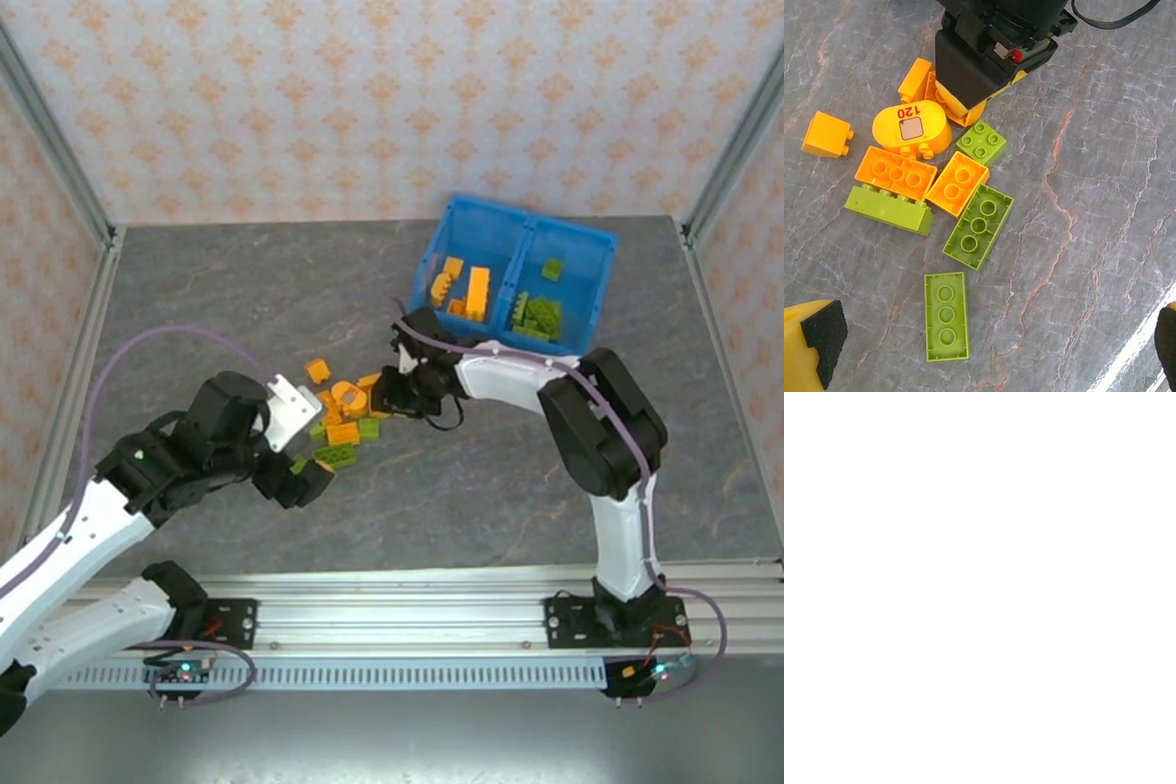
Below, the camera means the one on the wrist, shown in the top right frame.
Measured from the fingertips in the gripper frame, the flat green brick located at (946, 315) lies 4.2 centimeters to the left, 12.0 centimeters down and 11.5 centimeters forward.
